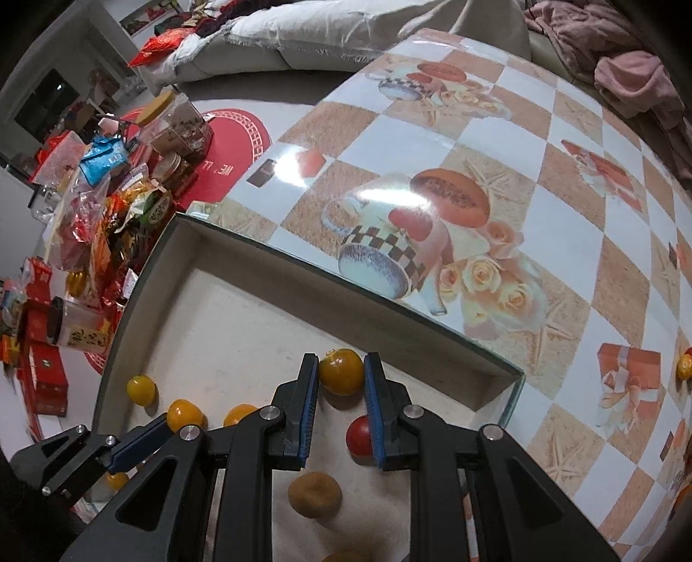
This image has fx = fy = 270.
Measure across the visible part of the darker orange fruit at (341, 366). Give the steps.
Actual size ≈ 2.2 cm
Opposite edges: (341, 348), (341, 396)
Apparent size = 396 - 348 = 48 px
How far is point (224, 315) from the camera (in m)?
0.152
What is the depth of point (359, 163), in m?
0.167
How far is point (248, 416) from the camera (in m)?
0.075
